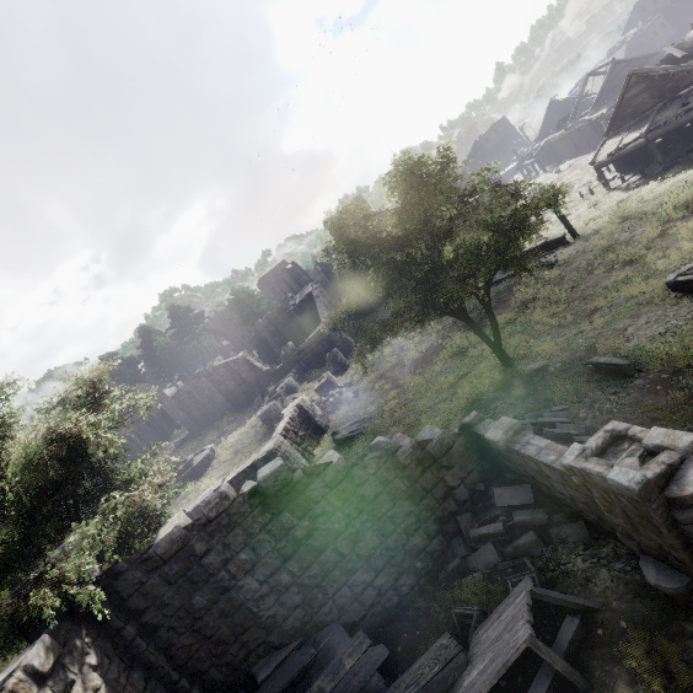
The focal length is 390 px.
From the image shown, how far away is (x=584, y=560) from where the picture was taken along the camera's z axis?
8.15 metres

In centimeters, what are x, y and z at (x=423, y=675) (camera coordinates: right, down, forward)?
(148, 629, 766)

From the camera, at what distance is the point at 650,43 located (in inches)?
1931

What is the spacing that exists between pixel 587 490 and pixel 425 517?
4508 millimetres

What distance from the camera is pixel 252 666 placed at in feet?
29.5

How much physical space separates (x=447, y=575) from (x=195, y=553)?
19.7 ft

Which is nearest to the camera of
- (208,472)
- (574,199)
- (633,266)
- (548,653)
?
(548,653)

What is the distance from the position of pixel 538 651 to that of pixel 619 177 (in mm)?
36365

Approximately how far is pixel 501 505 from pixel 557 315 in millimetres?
11704

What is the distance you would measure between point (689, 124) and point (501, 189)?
75.2ft

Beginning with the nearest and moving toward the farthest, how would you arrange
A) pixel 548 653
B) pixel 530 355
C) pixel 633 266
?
pixel 548 653 < pixel 530 355 < pixel 633 266

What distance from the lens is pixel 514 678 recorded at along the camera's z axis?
275 inches

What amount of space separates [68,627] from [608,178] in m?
41.9

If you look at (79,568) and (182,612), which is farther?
(182,612)

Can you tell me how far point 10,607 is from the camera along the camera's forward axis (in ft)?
24.6

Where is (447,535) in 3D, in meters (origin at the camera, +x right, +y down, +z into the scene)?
(2.63, 4.88, 10.28)

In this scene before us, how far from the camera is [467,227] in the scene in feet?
40.6

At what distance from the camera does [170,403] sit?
4256 cm

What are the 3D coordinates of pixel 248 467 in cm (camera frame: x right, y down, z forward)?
(-478, 591, 1949)

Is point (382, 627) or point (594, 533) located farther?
point (382, 627)

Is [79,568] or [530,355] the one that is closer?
[79,568]

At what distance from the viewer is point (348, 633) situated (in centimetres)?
953

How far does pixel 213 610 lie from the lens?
8.85m
